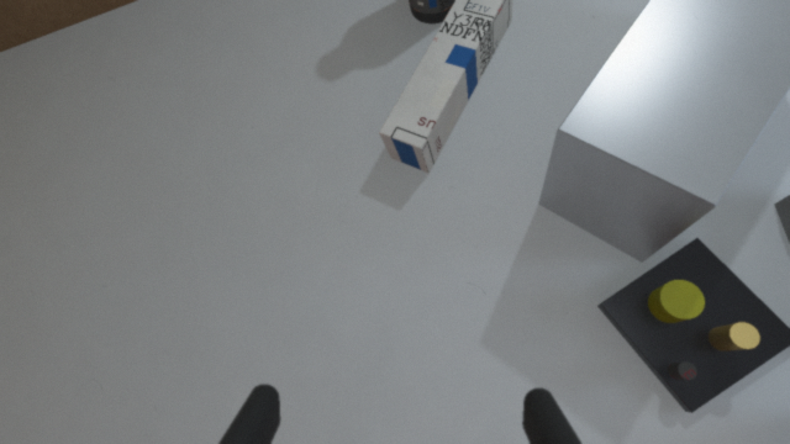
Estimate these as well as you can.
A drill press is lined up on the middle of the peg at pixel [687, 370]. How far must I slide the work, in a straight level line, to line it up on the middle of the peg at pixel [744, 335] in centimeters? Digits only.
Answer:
4.1
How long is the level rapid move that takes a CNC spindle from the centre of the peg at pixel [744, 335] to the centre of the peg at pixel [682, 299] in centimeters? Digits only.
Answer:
4.0
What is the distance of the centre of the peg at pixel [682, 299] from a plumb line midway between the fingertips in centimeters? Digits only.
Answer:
17.9
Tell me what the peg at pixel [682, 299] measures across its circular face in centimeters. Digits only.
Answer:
2.8
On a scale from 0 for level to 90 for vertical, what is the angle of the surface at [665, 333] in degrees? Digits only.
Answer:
0
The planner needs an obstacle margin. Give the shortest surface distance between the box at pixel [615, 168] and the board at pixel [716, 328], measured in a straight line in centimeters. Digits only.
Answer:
0.8
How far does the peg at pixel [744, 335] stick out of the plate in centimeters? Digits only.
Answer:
3.2
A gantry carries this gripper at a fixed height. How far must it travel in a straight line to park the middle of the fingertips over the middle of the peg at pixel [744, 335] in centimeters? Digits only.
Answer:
20.2
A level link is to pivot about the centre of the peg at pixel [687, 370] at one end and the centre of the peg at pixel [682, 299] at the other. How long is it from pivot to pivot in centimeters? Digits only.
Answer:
4.8
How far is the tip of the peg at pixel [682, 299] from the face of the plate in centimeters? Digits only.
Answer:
2.8
